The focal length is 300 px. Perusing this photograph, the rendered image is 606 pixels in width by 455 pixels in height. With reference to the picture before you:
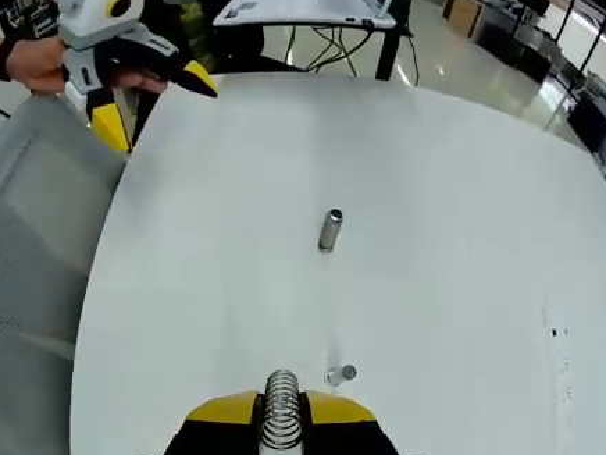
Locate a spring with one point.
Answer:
(282, 395)

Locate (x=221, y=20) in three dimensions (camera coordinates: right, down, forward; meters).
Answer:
(-0.111, -0.319, 0.351)

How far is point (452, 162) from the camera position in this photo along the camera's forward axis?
408mm

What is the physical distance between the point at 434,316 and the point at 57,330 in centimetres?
43.6

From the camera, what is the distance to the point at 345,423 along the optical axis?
0.08 m

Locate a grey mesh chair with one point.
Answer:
(14, 302)

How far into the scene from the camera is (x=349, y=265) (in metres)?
0.30

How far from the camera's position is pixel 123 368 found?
8.52 inches

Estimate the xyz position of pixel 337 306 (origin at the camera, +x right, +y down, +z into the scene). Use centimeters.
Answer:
(3.3, 7.5, 27.2)

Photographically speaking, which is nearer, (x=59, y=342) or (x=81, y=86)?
(x=81, y=86)

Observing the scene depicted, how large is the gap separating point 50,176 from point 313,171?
334 mm

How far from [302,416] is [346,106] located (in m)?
0.46

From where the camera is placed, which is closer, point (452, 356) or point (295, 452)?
point (295, 452)

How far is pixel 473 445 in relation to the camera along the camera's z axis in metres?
0.20

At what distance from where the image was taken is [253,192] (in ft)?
1.10

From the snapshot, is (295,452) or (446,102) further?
(446,102)

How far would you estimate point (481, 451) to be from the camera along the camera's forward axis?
0.20 metres

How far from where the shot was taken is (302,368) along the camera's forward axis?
9.35 inches
